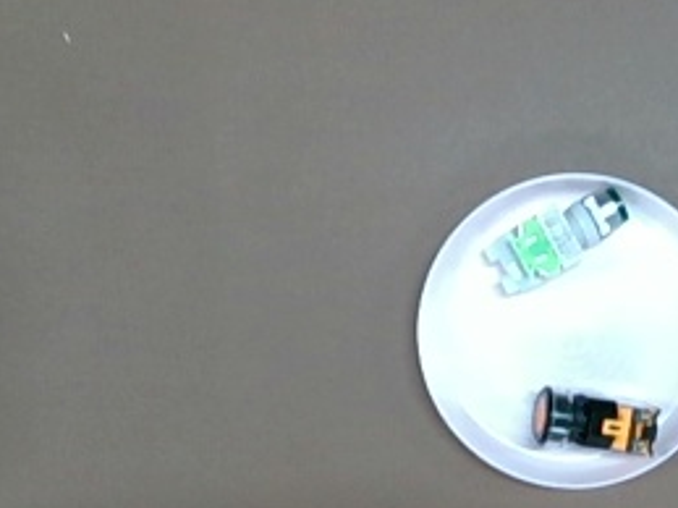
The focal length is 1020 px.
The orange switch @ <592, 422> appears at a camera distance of 0.565 m.
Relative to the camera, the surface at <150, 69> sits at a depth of 0.639 m.
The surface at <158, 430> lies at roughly 0.624 m from the camera.
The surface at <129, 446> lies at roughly 0.626 m from the camera.
